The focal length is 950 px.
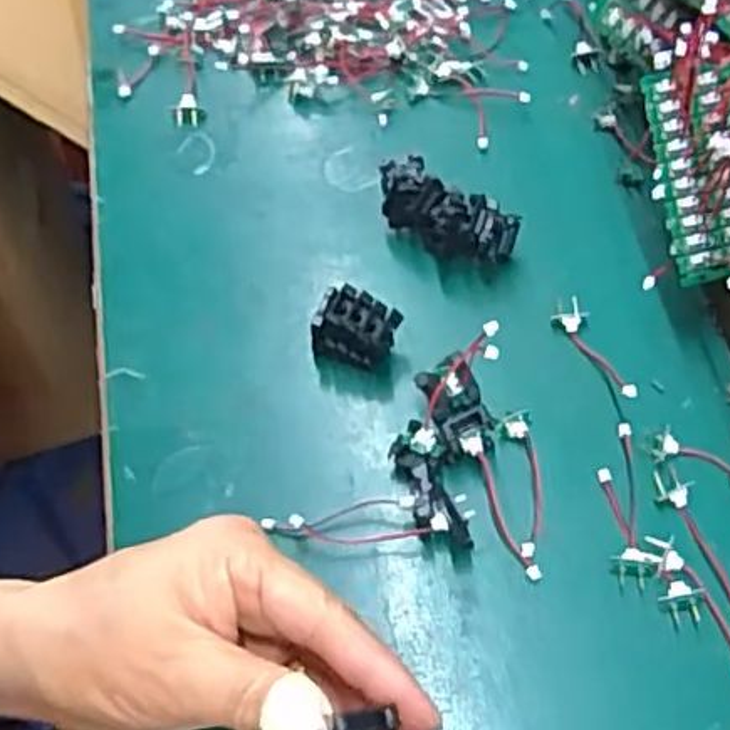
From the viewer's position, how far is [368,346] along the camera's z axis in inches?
15.14

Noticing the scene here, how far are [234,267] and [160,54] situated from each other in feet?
0.47

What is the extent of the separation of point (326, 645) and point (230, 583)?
0.03 meters

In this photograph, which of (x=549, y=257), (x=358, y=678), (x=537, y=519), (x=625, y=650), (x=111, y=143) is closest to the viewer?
(x=358, y=678)

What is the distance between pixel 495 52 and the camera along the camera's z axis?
49.8 cm

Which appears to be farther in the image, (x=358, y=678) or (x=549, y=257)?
(x=549, y=257)

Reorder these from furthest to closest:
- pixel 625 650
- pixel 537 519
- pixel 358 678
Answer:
pixel 537 519 → pixel 625 650 → pixel 358 678

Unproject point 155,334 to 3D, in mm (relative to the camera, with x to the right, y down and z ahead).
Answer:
(-86, -11, 415)

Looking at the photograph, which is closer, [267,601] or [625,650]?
[267,601]

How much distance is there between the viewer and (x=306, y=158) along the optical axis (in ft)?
1.54

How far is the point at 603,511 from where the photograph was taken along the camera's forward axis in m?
0.35

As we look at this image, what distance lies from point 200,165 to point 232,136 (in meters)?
0.02

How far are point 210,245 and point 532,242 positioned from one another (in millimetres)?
143

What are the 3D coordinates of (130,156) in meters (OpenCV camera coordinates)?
(-0.107, -0.096, 0.476)

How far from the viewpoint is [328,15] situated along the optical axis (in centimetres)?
50.8

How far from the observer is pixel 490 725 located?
312mm

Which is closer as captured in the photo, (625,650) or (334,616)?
(334,616)

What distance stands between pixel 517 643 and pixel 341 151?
253 millimetres

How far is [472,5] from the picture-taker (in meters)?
0.51

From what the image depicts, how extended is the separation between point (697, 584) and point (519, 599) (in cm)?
6.5

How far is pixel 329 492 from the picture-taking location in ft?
1.20

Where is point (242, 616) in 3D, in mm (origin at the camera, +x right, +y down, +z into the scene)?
(-36, 75, 285)

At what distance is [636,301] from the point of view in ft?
1.34
